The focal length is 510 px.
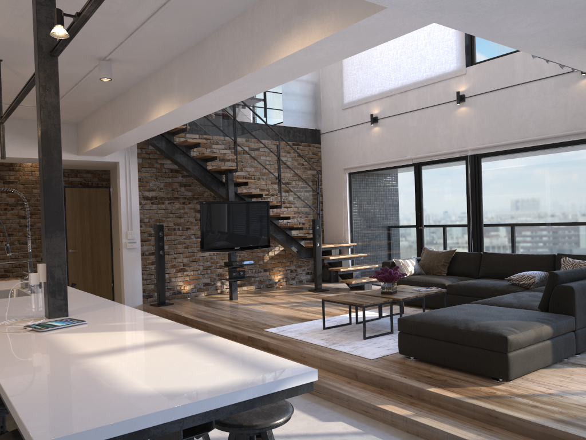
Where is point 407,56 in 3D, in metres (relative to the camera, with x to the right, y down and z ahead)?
(1.84, -2.74, 8.12)

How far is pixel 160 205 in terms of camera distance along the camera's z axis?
795 cm

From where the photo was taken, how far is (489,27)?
2.36 metres

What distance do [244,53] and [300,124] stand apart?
237 inches

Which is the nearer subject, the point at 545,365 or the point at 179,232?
the point at 545,365

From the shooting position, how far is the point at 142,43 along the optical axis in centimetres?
411

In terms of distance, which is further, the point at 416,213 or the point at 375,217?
the point at 375,217

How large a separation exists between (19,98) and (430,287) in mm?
4487

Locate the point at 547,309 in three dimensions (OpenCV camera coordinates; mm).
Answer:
(2152, 692, 4293)

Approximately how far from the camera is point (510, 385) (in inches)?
137

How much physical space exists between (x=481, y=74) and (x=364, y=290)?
3.72 m

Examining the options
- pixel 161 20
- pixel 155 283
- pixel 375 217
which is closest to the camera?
pixel 161 20

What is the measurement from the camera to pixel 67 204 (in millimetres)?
8765

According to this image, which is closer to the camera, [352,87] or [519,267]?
[519,267]

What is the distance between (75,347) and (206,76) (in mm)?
2632

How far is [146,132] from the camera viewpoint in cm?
560

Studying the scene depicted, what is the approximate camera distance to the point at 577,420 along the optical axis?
2.87m

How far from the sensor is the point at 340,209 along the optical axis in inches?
376

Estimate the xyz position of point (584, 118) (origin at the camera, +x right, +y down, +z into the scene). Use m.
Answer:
(3.47, -1.30, 6.04)

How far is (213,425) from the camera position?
1.43 m

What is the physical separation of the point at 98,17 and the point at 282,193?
4.83 meters

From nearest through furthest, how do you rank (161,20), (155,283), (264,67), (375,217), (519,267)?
1. (264,67)
2. (161,20)
3. (519,267)
4. (155,283)
5. (375,217)

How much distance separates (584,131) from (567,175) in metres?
0.57
